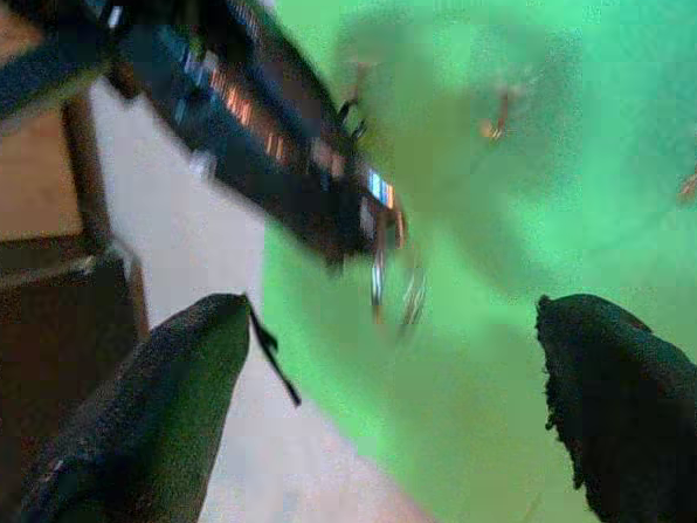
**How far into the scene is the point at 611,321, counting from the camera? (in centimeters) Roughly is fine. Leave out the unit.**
8

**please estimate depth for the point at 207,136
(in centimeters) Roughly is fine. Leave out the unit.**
10

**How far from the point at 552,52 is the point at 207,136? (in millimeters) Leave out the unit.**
169

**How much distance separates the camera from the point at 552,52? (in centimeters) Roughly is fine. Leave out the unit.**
20

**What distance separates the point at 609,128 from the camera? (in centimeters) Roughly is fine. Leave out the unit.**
19

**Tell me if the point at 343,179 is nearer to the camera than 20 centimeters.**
yep

